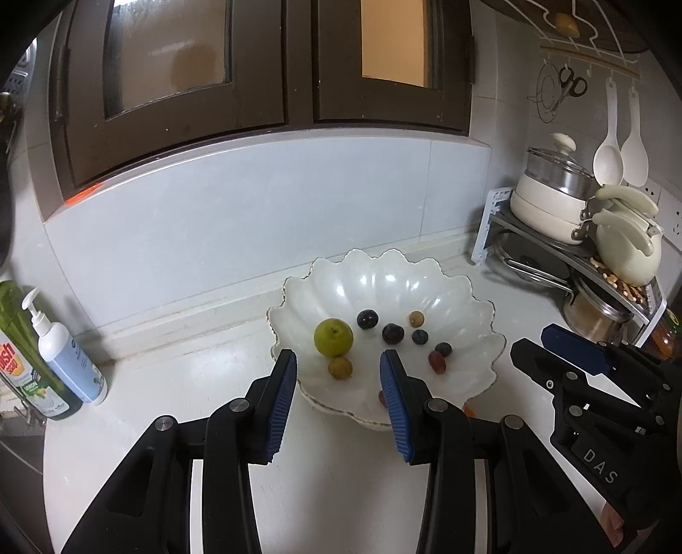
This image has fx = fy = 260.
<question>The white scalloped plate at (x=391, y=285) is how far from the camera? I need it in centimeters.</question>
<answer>Around 40.6 centimeters</answer>
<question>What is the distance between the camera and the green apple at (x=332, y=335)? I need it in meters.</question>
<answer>Around 0.302 meters</answer>
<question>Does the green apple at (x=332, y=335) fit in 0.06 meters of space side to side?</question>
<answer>Yes</answer>
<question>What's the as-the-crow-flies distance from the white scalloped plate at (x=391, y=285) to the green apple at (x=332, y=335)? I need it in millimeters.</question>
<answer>Around 150 millimeters</answer>
